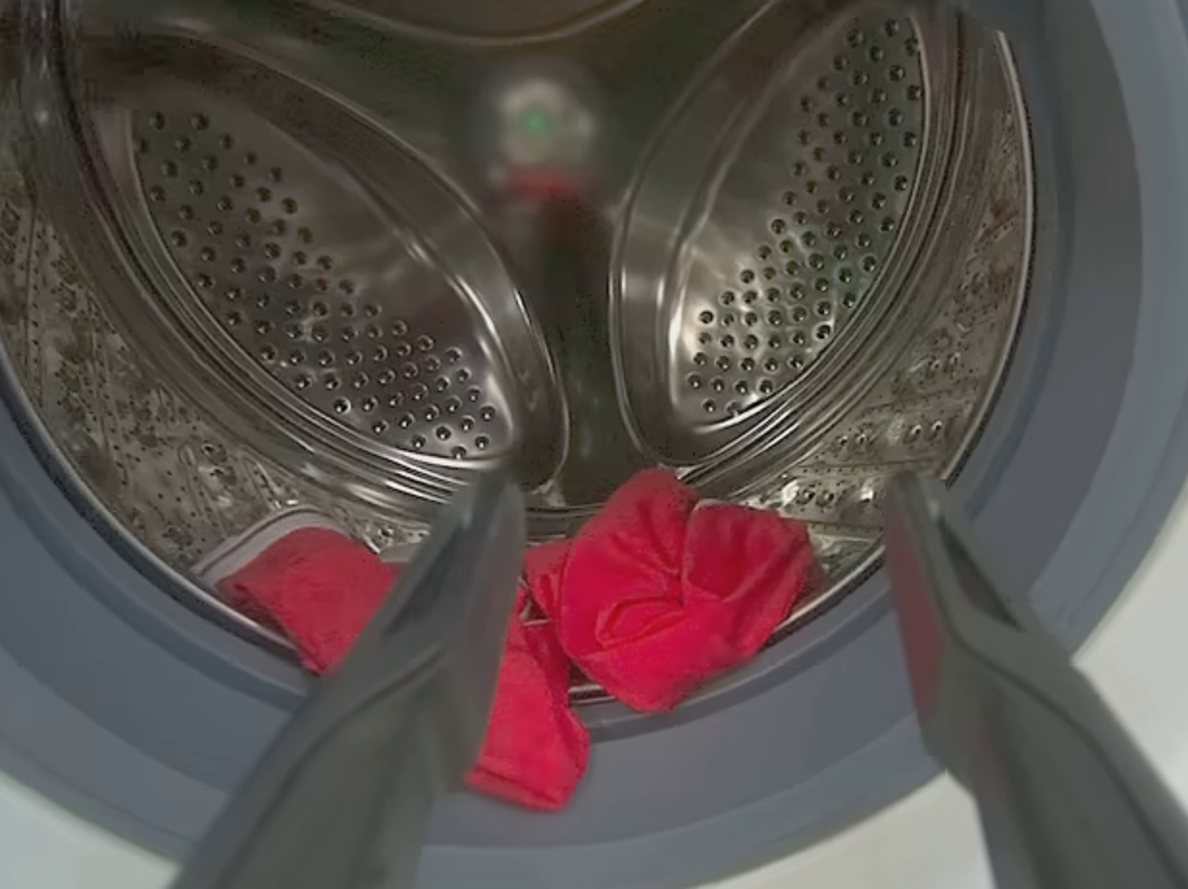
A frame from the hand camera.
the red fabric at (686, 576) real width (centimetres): 8
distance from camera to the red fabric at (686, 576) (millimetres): 323
